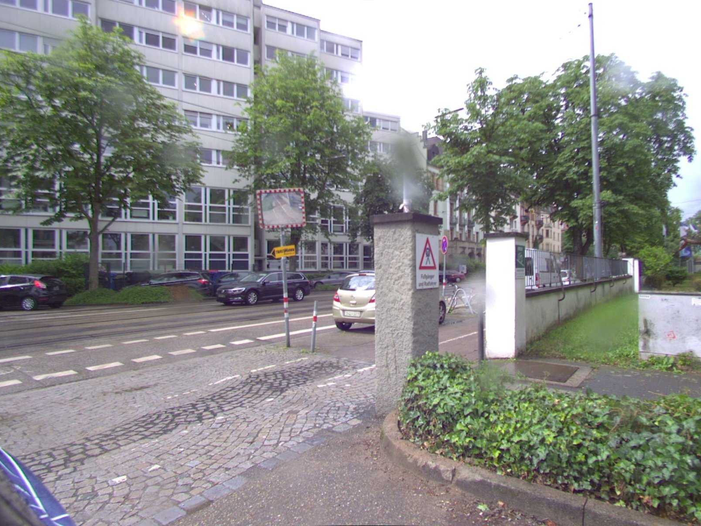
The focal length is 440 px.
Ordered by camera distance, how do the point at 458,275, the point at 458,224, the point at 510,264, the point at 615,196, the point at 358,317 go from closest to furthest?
the point at 510,264
the point at 358,317
the point at 615,196
the point at 458,275
the point at 458,224

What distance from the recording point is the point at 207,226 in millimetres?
35145

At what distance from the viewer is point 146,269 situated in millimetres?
33401

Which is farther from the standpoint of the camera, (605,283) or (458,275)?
(458,275)

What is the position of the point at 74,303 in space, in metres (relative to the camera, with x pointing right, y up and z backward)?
(-12.71, -1.82, -20.77)

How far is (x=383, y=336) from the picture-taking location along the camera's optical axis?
1041cm

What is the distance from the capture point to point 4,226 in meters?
28.5

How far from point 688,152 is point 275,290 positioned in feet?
93.9

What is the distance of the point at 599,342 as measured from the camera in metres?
7.27

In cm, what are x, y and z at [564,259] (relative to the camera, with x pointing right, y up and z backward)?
(496, 8, -987)

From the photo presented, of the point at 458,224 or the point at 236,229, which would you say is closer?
the point at 236,229

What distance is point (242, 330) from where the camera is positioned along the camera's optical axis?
11.7m

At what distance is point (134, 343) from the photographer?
974 cm

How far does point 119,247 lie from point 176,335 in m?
25.4

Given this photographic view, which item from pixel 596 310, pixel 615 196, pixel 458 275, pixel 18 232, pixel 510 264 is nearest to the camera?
pixel 510 264

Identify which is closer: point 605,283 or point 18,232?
point 605,283

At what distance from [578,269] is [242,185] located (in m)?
29.9

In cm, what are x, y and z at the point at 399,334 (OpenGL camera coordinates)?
(121, -170, -1061)

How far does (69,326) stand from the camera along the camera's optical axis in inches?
510

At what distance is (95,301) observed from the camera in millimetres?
20944

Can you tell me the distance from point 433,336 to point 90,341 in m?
7.67

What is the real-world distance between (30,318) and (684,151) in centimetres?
3654

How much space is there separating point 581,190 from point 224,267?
2698cm
